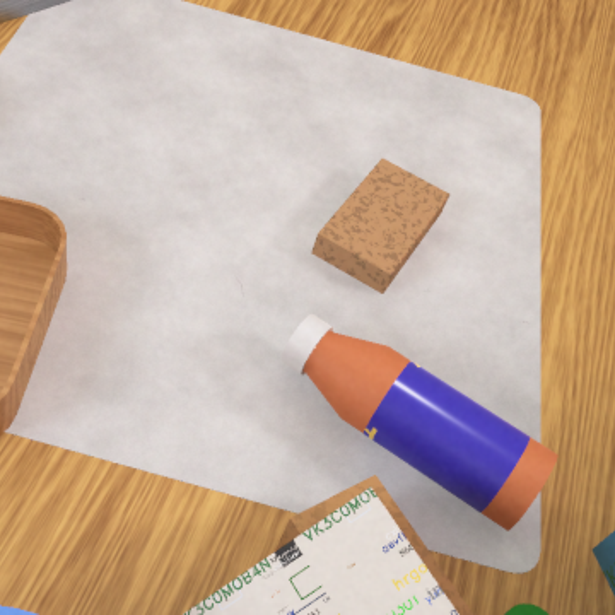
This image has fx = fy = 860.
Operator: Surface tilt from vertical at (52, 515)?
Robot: 90°.
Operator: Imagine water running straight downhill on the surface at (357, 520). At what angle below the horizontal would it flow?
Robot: 26°.
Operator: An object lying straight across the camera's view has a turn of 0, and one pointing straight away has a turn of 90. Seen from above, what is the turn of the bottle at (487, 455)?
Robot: 33°.
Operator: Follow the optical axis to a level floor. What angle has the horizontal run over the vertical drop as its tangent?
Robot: 40°.
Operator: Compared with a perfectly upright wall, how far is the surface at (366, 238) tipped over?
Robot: 90°.
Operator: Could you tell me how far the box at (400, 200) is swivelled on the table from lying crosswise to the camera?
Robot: 60°.
